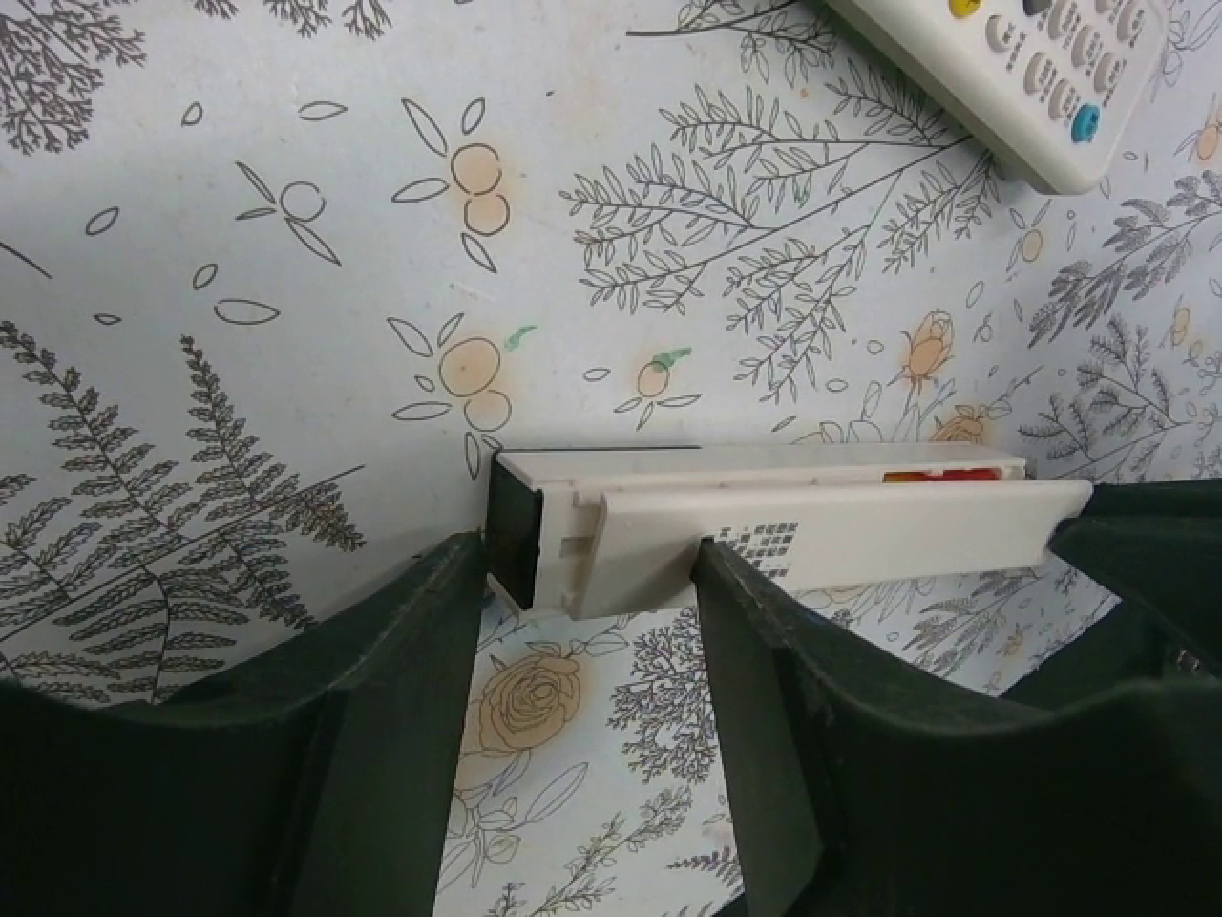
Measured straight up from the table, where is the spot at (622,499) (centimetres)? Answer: 2.8
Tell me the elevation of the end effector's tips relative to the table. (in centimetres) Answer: 2.0
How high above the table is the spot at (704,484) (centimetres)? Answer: 2.3
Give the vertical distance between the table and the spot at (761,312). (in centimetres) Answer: 0.0
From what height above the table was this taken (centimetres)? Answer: 14.0
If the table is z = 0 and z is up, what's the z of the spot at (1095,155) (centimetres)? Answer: 2.2
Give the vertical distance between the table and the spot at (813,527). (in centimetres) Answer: 3.0
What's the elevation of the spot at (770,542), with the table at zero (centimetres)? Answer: 2.9
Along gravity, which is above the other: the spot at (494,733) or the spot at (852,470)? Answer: spot at (852,470)
